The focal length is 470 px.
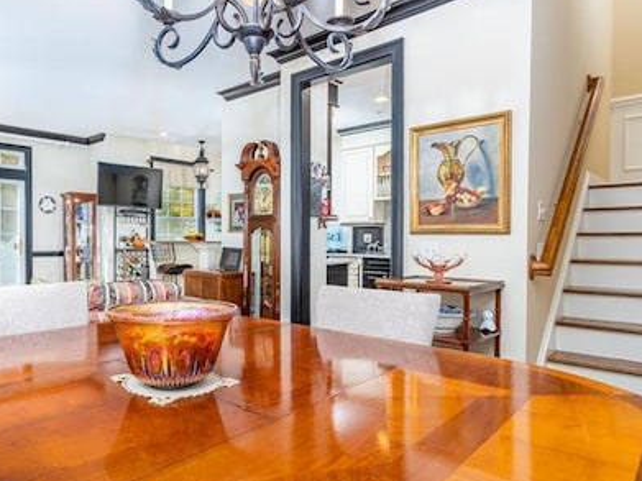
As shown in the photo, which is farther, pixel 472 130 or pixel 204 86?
pixel 204 86

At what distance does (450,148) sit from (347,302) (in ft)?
5.49

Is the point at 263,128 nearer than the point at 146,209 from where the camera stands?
Yes

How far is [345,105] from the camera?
18.4 ft

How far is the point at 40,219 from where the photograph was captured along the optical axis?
245 inches

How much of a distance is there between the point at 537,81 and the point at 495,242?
0.94m

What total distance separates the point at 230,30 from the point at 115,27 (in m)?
2.07

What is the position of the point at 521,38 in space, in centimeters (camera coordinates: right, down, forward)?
(107, -111, 284)

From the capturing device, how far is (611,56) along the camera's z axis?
5.03 m

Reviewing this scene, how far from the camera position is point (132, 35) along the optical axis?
3.36 meters

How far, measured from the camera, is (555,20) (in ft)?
10.6

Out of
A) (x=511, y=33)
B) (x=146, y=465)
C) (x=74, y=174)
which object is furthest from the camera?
(x=74, y=174)

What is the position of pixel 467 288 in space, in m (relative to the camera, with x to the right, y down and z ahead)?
(0.73, 0.25, 2.59)

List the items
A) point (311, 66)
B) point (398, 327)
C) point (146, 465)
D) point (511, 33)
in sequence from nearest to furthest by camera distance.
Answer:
1. point (146, 465)
2. point (398, 327)
3. point (511, 33)
4. point (311, 66)

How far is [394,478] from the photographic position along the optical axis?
67 centimetres

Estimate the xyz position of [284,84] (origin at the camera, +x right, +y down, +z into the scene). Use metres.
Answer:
(-0.32, -1.29, 3.95)

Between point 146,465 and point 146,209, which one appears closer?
point 146,465

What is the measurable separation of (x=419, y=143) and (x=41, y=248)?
554 cm

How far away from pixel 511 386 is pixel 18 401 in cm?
104

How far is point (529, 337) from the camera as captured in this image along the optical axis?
9.41 ft

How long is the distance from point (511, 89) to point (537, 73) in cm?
21

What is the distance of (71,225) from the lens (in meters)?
6.35

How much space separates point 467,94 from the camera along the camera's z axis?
9.90 ft
